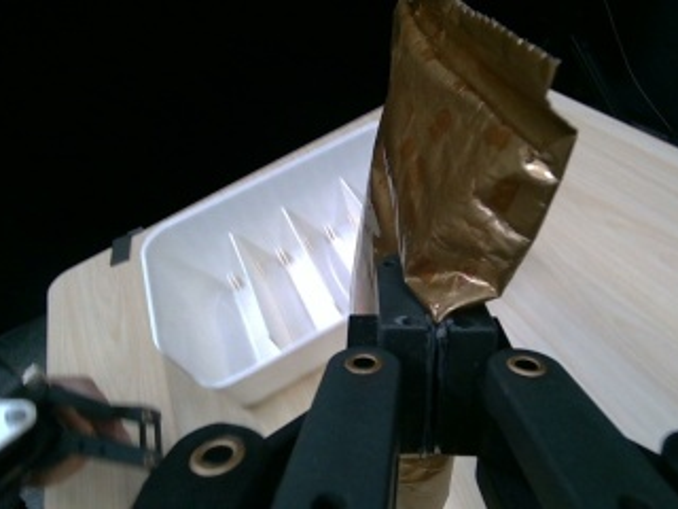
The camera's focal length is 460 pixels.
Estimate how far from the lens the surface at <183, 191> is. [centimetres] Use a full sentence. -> Seen from the camera, the surface at <183, 191> lies at a depth of 122 centimetres.
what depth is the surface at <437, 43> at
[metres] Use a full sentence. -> From the lens, the surface at <437, 43> is about 0.09 metres away.
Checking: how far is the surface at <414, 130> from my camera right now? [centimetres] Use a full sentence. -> Seen from the camera, the surface at <414, 130> lies at a depth of 9 centimetres.
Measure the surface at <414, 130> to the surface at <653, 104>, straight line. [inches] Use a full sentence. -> The segment joining the surface at <414, 130> and the surface at <653, 104> has a length of 62 inches.
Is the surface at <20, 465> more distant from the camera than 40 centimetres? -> No
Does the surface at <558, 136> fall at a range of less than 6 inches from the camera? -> Yes
